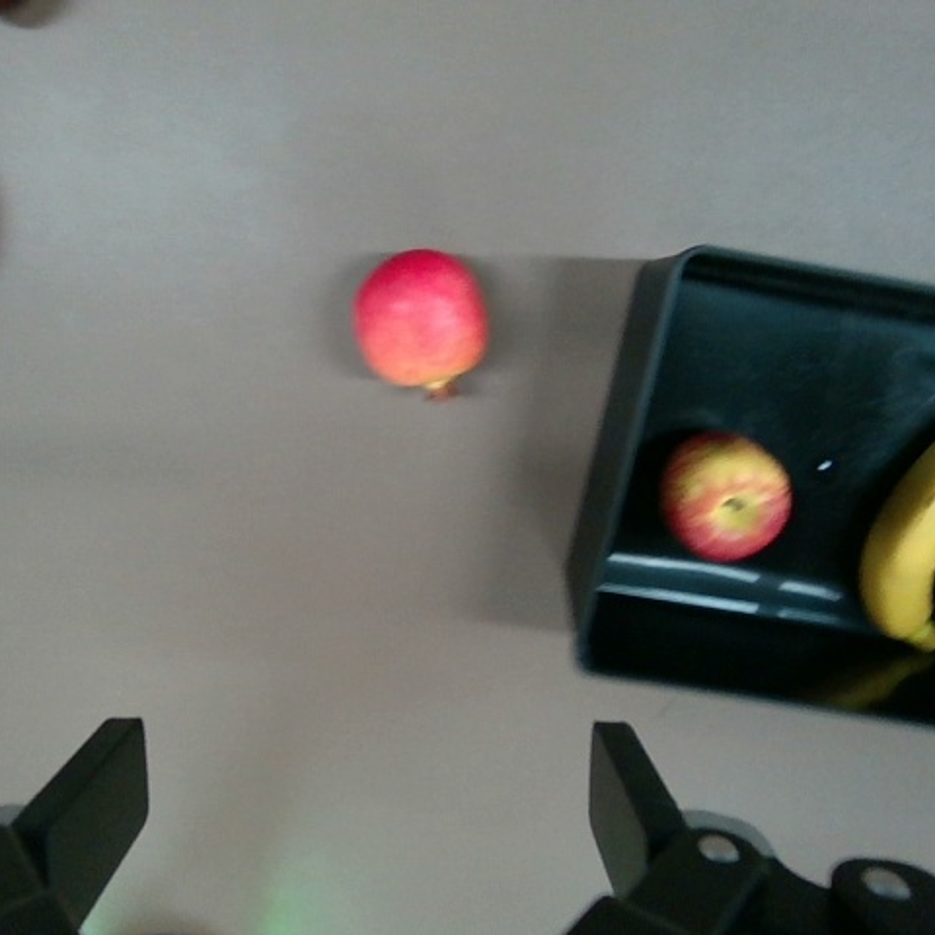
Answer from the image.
Input: If the camera had to face the red-and-yellow apple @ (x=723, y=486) squarely, which way would it rotate, left or right?
Output: right
Input: If the camera were rotated 180 degrees about its viewing axis, would the red-and-yellow apple appear to the right of the gripper?
Output: no
Input: The box @ (x=840, y=369) should sit in the middle of the final image. Trimming is not allowed, only adding canvas: which side, left or right?
Output: right
